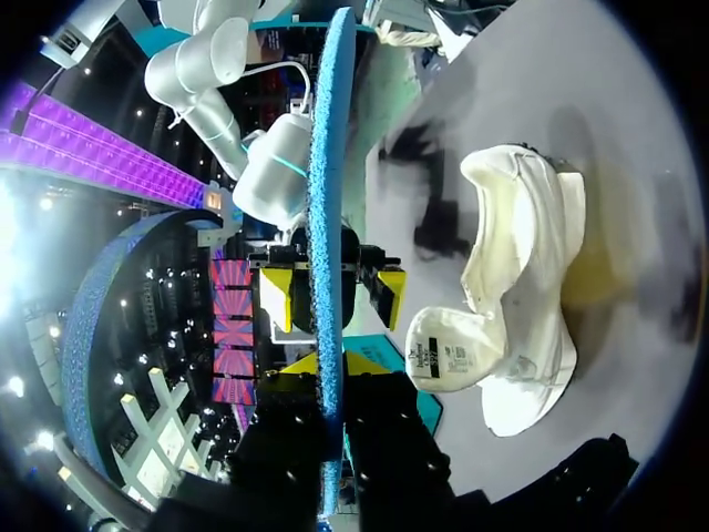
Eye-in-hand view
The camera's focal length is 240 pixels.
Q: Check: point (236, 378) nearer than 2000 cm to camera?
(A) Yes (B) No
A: A
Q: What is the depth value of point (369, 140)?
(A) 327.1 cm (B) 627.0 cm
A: A
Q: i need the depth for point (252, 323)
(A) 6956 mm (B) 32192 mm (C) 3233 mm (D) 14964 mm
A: A
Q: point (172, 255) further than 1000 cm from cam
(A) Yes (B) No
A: B
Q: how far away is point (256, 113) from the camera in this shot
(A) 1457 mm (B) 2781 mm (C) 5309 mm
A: C
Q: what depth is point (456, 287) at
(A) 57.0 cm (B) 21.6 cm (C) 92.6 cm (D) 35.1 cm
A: D
